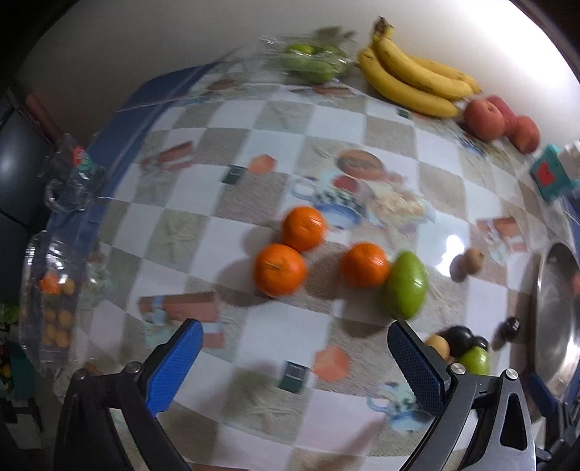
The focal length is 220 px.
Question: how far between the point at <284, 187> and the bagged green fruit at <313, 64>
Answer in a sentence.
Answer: The distance is about 0.213 m.

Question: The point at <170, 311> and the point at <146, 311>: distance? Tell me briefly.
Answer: Roughly 0.031 m.

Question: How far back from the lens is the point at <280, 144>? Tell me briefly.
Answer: 0.226 m.

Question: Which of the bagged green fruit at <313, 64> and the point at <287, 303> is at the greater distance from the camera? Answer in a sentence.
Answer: The bagged green fruit at <313, 64> is the farther one.

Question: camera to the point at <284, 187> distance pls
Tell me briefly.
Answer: Estimated at 0.209 m.

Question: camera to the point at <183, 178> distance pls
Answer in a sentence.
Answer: I'd say 0.224 m.

